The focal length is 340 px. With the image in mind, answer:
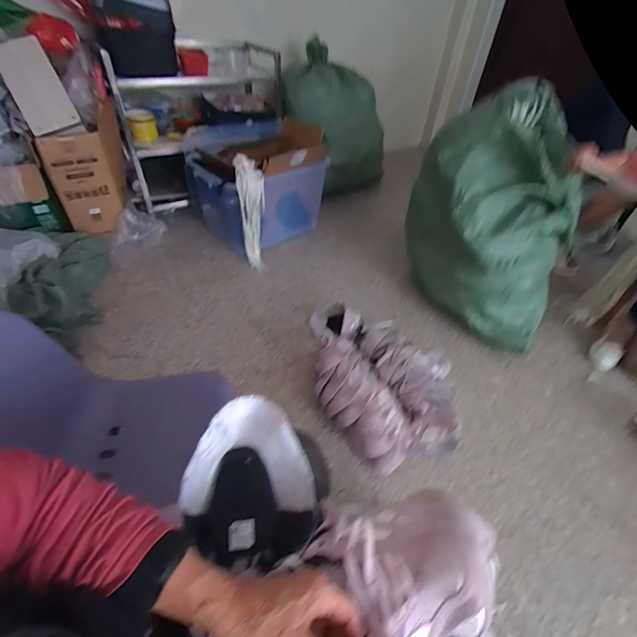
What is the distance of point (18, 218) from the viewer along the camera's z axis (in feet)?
5.015

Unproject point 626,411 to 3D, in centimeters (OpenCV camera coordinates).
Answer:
(101.1, 30.6, 112.0)

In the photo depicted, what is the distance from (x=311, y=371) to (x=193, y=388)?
0.471 meters

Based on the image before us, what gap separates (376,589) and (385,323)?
1060 mm

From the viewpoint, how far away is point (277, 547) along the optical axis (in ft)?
1.371

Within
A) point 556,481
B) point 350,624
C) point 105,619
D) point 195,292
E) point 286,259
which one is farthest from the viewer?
point 286,259

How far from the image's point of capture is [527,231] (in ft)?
3.530

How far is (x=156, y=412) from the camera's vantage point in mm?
719

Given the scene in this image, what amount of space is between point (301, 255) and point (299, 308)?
32.7 centimetres

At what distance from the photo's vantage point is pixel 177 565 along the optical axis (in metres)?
0.296

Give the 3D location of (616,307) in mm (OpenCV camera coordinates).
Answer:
(1169, -44, 1339)

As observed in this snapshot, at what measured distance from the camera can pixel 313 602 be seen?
0.300m

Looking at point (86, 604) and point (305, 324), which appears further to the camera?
point (305, 324)

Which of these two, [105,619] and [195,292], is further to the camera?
[195,292]

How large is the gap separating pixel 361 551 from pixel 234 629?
145 mm

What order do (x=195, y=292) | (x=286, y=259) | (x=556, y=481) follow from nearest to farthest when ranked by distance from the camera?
(x=556, y=481), (x=195, y=292), (x=286, y=259)

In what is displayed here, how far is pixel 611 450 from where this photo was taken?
1.023 m

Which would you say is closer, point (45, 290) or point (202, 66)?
point (45, 290)

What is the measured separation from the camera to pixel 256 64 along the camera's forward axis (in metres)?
1.700

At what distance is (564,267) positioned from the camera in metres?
1.615

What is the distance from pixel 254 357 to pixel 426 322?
0.686 m

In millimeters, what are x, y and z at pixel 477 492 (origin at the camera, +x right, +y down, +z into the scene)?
(424, 462, 905)

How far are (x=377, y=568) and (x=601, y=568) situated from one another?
2.637 ft
